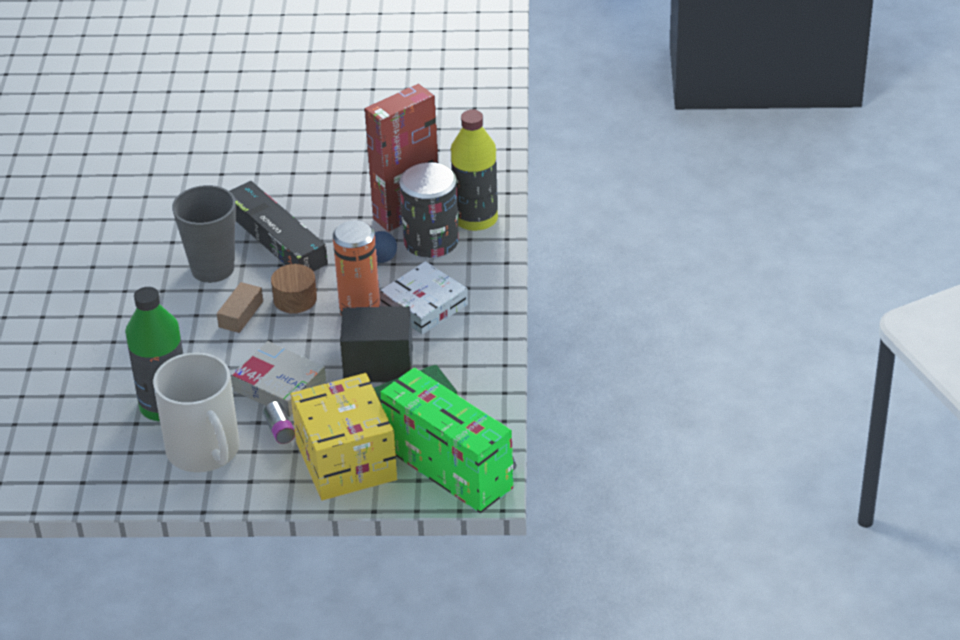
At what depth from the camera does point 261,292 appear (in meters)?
2.818

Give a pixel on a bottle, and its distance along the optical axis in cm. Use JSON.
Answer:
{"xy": [150, 346], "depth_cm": 258.5}

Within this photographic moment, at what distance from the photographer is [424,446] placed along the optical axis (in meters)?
2.547

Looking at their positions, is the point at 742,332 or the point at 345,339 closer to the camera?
the point at 345,339

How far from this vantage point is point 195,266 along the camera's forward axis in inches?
112.15

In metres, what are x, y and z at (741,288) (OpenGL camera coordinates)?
(0.510, 0.061, -4.220)

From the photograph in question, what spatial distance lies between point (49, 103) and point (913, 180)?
1.991 metres

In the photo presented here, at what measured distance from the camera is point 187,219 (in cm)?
285.5

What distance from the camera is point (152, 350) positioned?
2.589 metres

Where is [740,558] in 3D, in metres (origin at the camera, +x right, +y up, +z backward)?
(0.444, -0.407, -3.690)

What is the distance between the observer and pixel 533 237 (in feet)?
14.294

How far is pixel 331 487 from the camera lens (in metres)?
2.548

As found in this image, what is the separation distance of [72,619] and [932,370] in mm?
1475

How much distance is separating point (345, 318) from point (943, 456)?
155.1cm

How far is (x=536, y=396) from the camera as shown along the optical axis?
13.144 ft

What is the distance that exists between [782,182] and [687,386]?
0.655 metres

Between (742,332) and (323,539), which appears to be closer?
(323,539)

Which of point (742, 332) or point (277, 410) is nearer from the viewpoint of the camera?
point (277, 410)
